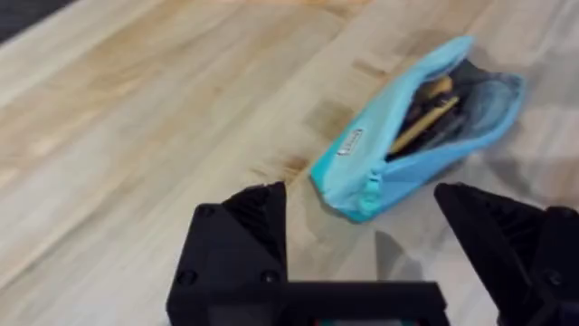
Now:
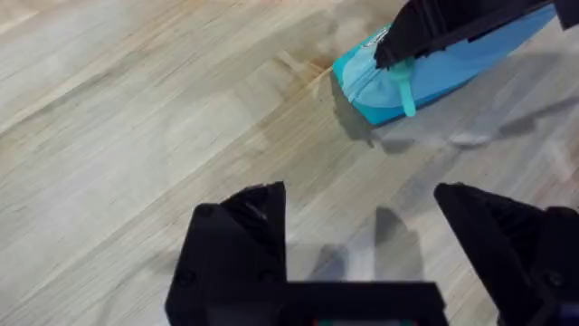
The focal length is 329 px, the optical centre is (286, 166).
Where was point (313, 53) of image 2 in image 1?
[286, 157]
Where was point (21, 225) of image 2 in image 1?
out of view
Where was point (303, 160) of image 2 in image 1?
[295, 269]
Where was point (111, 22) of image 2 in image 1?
[91, 164]
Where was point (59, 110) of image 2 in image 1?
[45, 265]
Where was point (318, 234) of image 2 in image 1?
out of view
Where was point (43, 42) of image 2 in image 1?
[26, 197]
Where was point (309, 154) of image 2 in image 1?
[300, 261]
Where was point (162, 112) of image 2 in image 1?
[148, 246]
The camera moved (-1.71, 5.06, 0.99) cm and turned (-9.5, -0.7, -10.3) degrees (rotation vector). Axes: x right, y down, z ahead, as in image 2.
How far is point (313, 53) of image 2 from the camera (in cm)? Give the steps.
In image 1: (286, 157)
Lens distortion: small
With the camera's turn undone = (286, 157) rotated by (9.5, 0.7, 10.3) degrees = (297, 102)
Disparity in y = 102 − 53 = 49 px
Pixels from centre = 102 − 166 = -64 px
Depth = (focal length × move down − pixels from centre × move ahead) / disparity = (329 × 5.06 − (-64) × 0.99) / 49 = (1664.74 − (-63.36)) / 49 = 1728.1 / 49 = 35.3 cm
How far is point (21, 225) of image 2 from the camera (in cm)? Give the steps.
In image 1: out of view, so can't triangulate
Depth by eye ≈ 27.6 cm
